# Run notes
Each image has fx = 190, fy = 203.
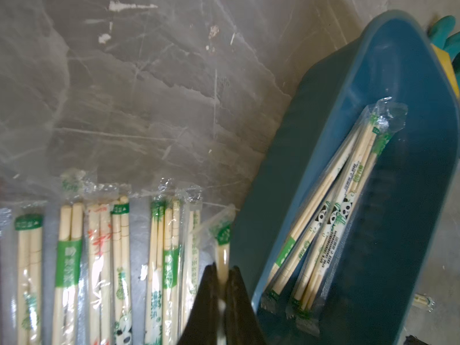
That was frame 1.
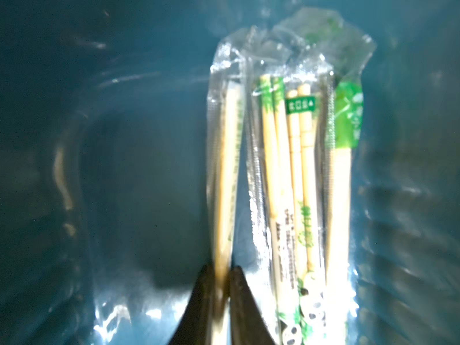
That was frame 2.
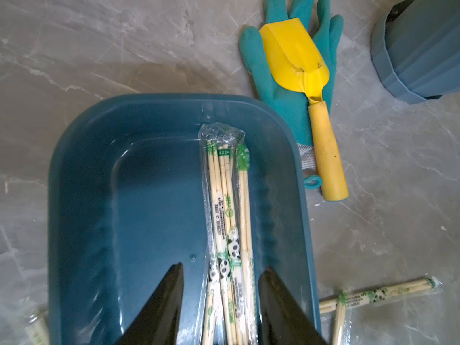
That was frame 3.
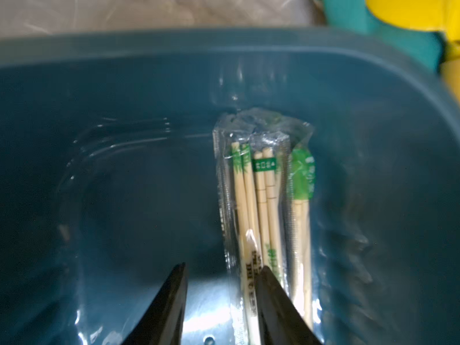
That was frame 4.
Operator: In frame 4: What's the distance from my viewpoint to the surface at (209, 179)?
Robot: 0.105 m
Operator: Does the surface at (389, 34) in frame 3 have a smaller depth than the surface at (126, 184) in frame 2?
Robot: no
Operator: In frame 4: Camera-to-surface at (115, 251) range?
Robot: 0.100 m
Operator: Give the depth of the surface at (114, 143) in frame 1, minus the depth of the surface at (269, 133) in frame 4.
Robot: 0.026 m
